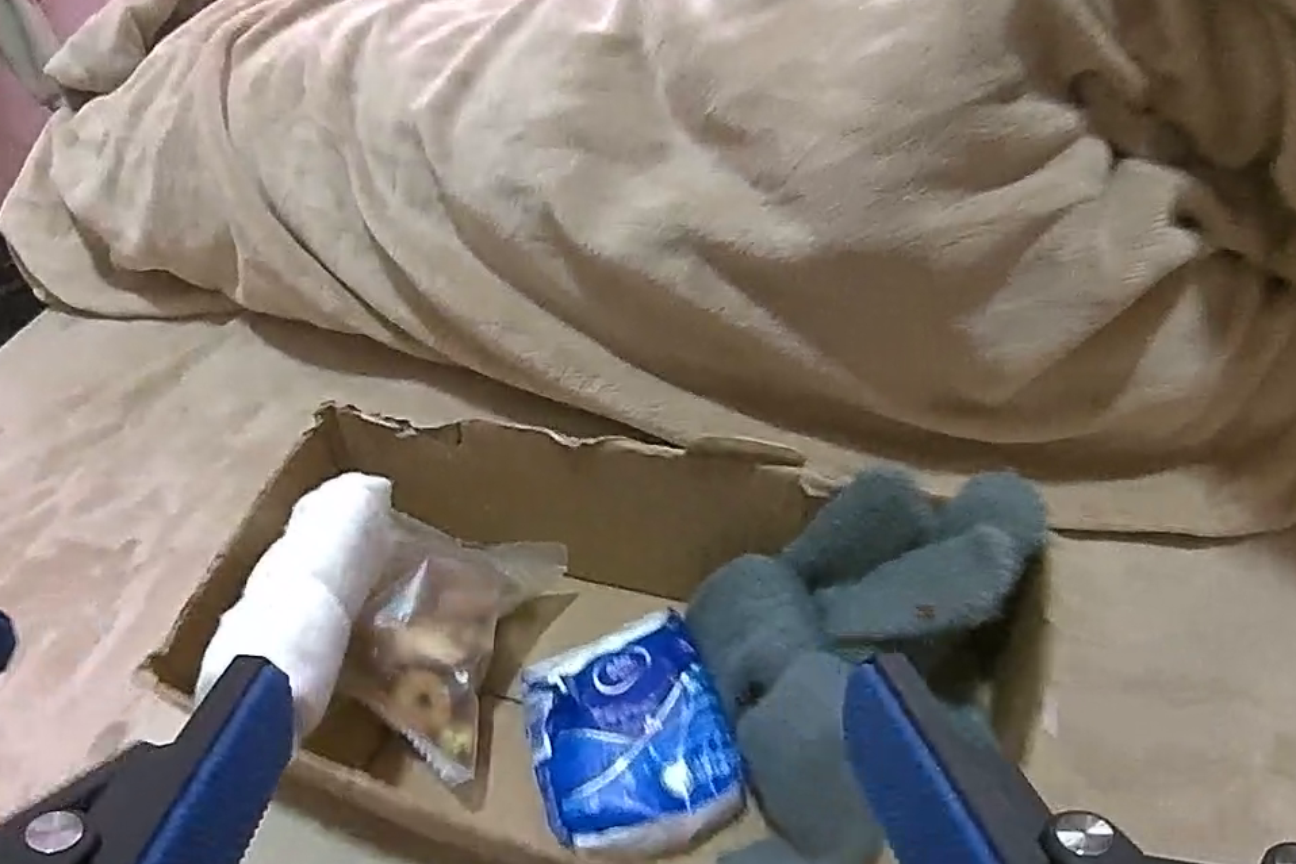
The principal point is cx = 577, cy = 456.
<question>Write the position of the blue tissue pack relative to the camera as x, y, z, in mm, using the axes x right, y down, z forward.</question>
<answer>(18, 88, 234)</answer>
